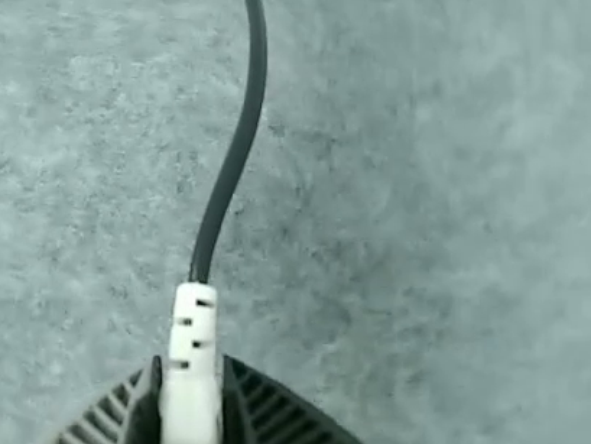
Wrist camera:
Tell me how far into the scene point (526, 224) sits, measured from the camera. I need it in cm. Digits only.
25.0

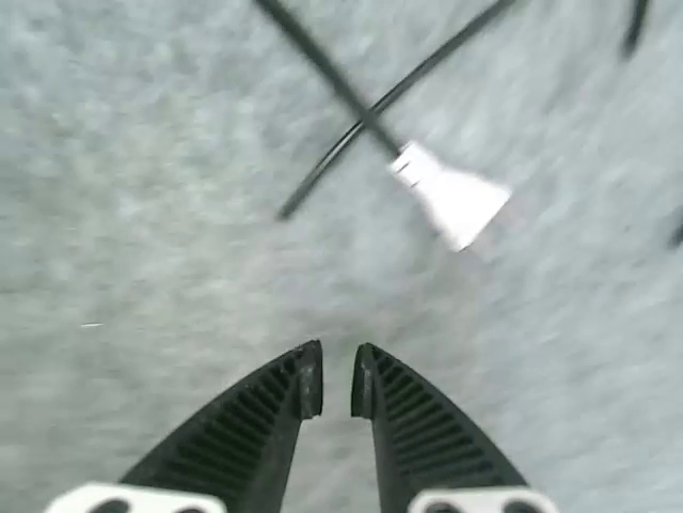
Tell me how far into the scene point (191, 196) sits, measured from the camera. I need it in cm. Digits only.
15.1

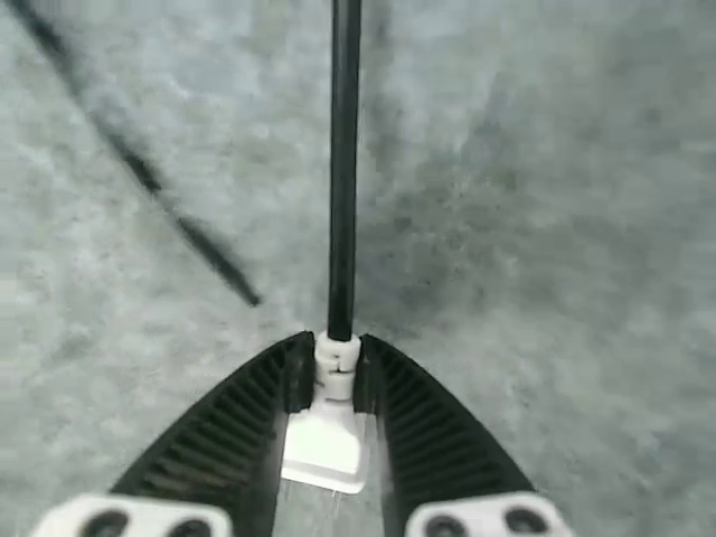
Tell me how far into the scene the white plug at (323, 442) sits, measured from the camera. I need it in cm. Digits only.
13.0

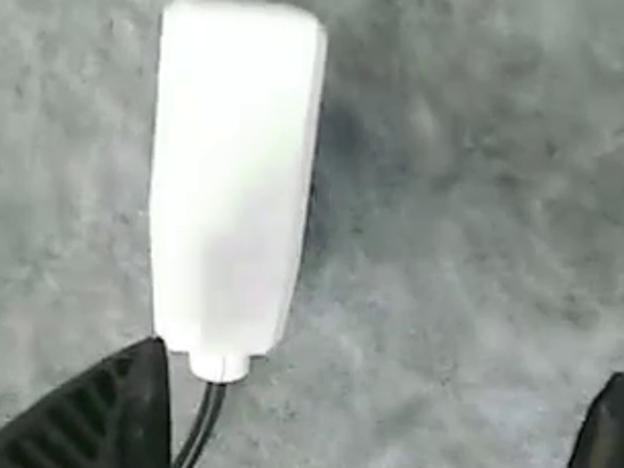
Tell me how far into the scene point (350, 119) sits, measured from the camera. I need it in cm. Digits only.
15.1

